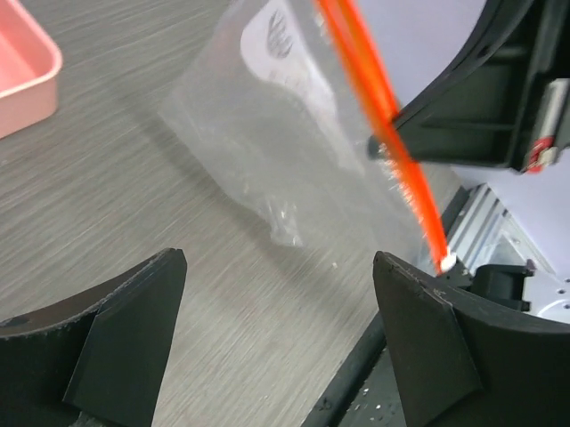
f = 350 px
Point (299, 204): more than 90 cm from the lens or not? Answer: No
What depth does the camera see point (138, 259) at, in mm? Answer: Around 385 mm
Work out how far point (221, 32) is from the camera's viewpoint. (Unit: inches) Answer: Around 21 in
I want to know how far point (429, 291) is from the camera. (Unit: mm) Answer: Around 99 mm
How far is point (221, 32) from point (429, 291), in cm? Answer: Around 54 cm
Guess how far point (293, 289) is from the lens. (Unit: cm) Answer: Around 46 cm
